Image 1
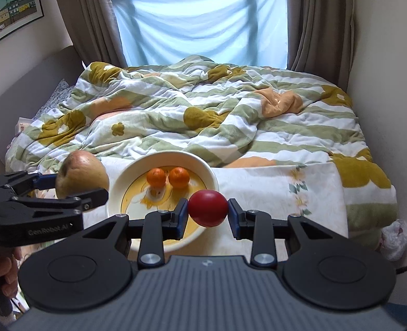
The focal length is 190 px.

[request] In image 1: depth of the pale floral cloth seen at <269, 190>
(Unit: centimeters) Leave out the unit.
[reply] 32.6
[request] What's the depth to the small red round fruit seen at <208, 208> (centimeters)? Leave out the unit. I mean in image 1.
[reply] 13.0
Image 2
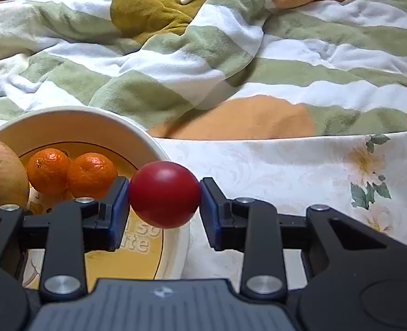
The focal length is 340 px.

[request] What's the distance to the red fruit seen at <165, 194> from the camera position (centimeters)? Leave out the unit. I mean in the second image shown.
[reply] 13.2
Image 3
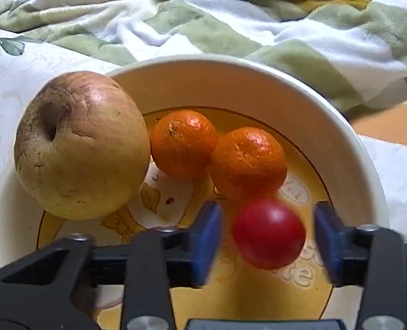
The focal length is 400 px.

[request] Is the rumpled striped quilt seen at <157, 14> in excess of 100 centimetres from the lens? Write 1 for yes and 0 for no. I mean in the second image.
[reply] 0
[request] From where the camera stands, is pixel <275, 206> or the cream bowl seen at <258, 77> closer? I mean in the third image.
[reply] pixel <275, 206>
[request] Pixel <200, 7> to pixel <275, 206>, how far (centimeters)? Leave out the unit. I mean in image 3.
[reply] 48.8
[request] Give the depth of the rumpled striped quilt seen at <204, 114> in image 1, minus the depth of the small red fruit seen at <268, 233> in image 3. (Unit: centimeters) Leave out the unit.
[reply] 57.1
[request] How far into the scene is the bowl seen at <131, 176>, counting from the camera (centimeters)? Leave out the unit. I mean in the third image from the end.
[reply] 35.8
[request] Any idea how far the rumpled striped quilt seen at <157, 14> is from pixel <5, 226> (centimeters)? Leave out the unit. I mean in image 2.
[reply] 55.9
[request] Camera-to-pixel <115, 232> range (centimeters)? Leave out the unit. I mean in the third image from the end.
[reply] 7.4
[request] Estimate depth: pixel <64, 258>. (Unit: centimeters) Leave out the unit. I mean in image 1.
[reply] 4.8
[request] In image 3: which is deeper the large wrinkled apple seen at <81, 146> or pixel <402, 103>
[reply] pixel <402, 103>
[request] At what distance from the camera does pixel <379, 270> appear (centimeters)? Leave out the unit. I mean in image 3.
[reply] 7.5
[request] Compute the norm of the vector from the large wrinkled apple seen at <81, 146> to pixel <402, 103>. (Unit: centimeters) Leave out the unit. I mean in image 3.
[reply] 37.0
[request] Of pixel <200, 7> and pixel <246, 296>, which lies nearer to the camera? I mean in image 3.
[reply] pixel <246, 296>
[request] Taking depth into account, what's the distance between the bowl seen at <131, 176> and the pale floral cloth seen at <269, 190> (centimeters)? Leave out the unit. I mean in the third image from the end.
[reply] 25.7
